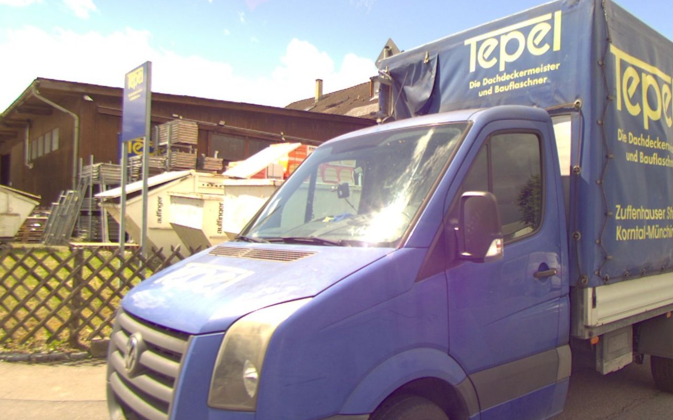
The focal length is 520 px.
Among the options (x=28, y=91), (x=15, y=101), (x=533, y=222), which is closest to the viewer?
(x=533, y=222)

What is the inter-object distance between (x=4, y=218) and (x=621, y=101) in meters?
14.1

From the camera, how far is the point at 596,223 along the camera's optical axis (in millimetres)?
3301

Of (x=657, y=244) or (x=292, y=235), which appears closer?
(x=292, y=235)

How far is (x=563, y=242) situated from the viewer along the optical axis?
3.21m

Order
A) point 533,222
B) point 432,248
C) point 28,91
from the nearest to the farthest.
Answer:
point 432,248, point 533,222, point 28,91

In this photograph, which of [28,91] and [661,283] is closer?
[661,283]

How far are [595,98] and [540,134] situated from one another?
47 centimetres

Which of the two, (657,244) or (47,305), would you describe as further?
(47,305)

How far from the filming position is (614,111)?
343 cm

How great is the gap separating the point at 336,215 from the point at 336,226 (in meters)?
0.16

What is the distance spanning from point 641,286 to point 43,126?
951 inches

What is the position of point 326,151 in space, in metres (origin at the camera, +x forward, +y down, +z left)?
(3.74, -0.40, 0.06)

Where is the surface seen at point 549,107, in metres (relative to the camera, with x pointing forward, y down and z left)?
(3.36, -0.65, -1.40)

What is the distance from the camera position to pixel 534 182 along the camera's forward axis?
3441 millimetres

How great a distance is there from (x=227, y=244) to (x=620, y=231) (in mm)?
2744

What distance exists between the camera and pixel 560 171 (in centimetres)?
330

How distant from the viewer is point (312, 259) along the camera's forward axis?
7.99 ft

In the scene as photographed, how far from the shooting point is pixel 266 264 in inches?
102

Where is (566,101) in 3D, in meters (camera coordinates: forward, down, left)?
(3.47, -0.71, -1.57)

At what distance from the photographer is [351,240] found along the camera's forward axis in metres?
2.64

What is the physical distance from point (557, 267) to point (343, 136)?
1673 mm

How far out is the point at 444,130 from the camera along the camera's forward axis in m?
3.08
